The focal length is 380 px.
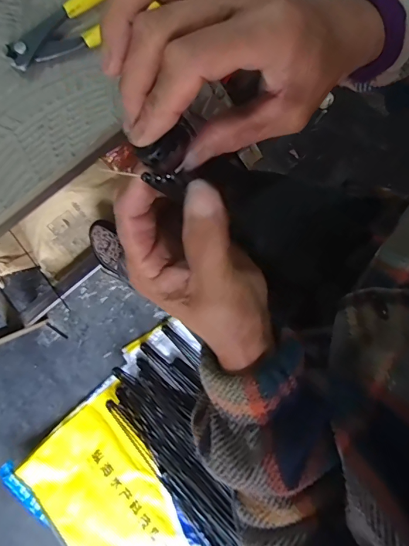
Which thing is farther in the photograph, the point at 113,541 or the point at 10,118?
the point at 113,541

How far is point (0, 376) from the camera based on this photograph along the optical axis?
1164 mm

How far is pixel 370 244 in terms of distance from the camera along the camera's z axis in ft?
1.336

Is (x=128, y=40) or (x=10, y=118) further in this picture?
(x=10, y=118)

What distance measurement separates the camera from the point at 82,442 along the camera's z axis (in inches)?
45.62

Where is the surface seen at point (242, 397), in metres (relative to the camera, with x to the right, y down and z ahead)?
(0.022, 0.065, 0.238)

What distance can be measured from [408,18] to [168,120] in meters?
0.159

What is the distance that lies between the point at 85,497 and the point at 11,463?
0.211 metres

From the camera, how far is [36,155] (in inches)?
11.74

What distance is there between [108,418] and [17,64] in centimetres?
102.4

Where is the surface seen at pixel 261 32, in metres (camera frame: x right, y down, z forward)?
(0.021, -0.089, 0.125)

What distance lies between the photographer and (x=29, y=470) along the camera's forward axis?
1142mm

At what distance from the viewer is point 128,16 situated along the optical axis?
0.130 metres

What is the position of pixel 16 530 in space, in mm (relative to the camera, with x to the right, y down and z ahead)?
(-494, 644, 1218)

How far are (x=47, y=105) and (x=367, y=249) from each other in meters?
0.341

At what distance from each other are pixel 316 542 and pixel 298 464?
0.154 ft

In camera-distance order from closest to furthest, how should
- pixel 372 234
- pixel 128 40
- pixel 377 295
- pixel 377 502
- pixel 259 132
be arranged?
pixel 128 40
pixel 259 132
pixel 377 502
pixel 377 295
pixel 372 234

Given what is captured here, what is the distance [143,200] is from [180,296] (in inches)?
2.06

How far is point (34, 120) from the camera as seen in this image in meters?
0.297

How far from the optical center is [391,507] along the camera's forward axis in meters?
0.211

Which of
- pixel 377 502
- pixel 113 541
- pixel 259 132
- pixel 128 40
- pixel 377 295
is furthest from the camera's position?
pixel 113 541

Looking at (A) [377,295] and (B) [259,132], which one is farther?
(A) [377,295]

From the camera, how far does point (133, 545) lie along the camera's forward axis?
1.173 metres
